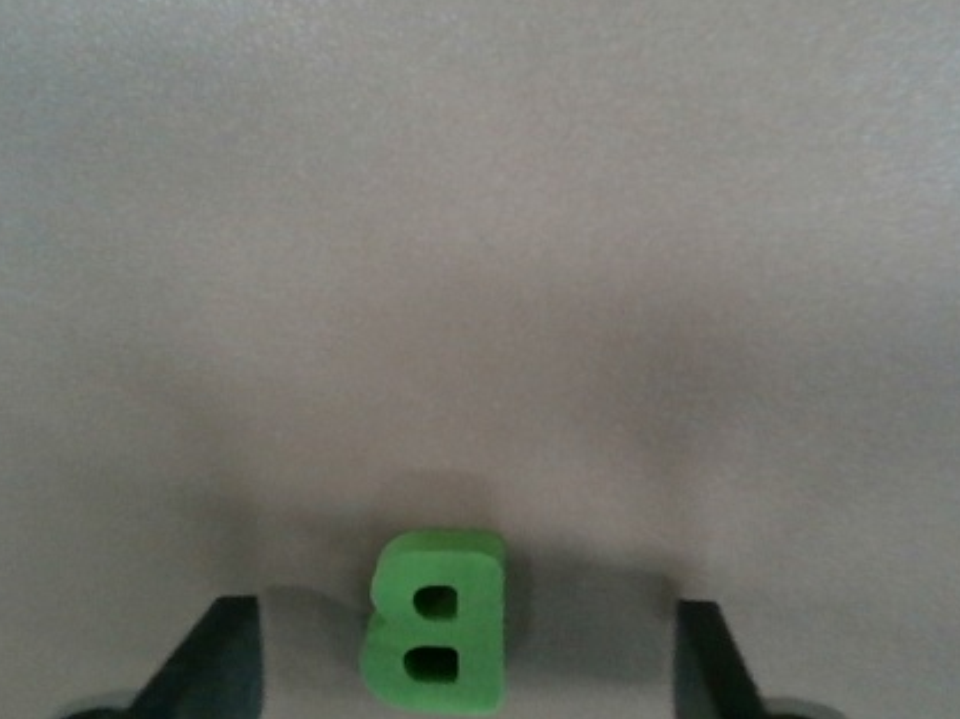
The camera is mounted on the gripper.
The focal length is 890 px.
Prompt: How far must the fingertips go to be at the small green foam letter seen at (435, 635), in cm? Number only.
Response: 1.9

